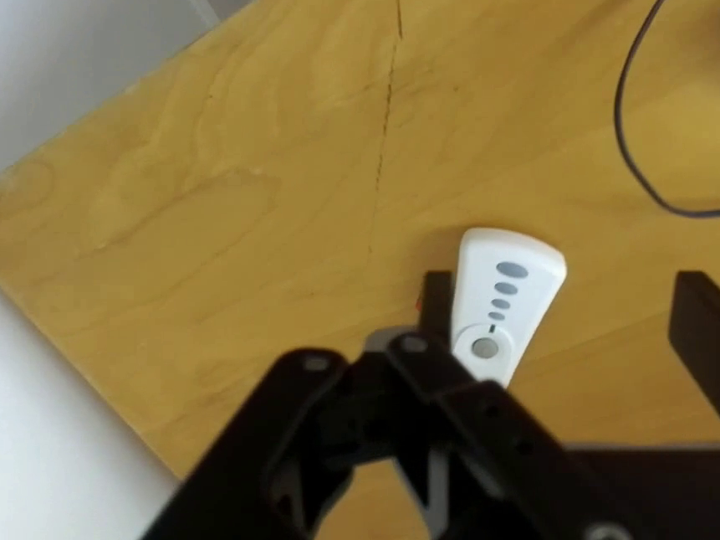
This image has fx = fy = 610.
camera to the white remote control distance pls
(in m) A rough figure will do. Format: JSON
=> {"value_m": 0.34}
